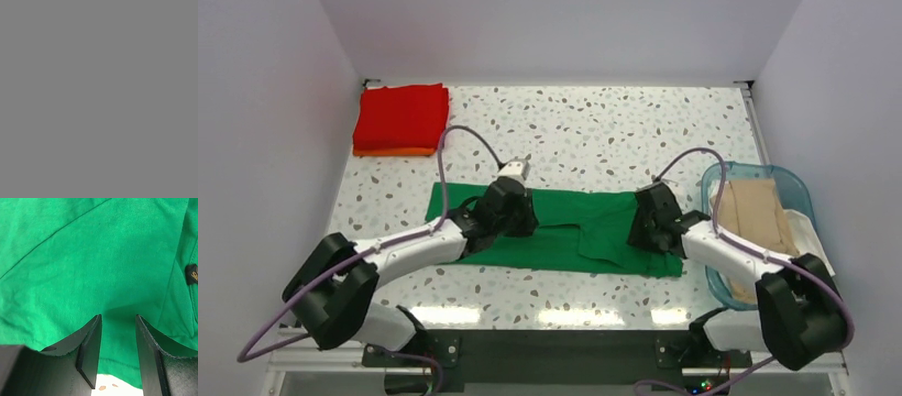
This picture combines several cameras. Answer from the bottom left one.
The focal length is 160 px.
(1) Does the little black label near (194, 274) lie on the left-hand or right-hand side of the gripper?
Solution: right
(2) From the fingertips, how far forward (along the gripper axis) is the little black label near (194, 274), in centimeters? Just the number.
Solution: 1.8
